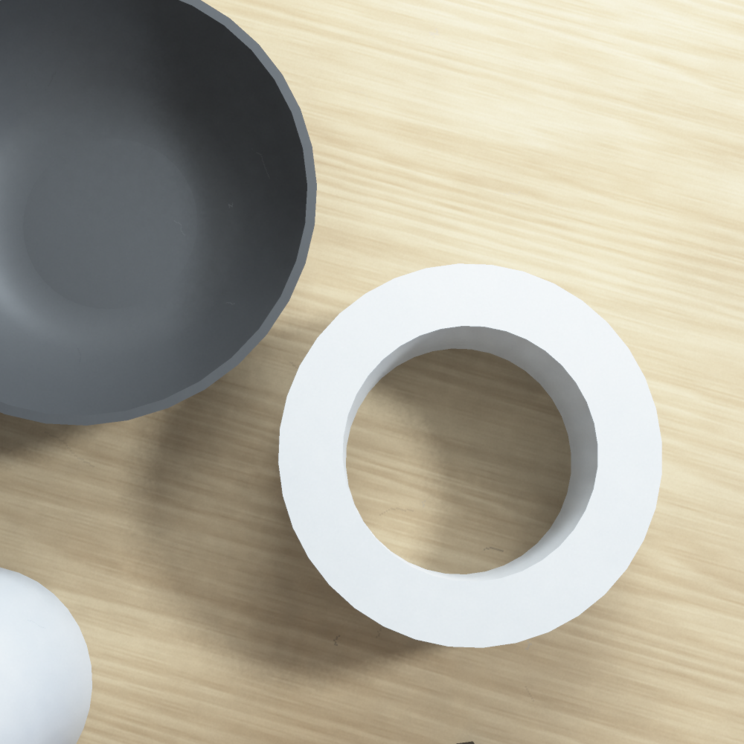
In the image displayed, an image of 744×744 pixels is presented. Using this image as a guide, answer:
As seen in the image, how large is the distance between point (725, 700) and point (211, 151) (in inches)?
9.89

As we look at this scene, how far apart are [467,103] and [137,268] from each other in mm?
128

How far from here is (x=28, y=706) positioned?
323 mm

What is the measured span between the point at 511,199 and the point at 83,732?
9.01 inches

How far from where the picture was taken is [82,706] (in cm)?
38.4

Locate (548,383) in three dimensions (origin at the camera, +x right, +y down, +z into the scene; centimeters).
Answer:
(5.8, 0.4, 39.5)

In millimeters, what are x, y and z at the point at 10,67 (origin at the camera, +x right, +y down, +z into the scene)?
(-120, -101, 400)

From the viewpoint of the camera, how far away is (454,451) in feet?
1.330

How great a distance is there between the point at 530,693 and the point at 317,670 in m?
0.071

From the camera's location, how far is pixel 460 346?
15.89 inches

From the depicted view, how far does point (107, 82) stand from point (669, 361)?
214 mm

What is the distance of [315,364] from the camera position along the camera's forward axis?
0.360 metres

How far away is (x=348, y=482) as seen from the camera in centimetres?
40.4

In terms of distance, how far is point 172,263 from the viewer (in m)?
0.409

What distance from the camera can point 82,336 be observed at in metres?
0.404

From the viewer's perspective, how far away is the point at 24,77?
1.324ft

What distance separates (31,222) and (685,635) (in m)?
0.260

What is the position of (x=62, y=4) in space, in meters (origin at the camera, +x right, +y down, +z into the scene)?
(-0.100, -0.119, 0.389)
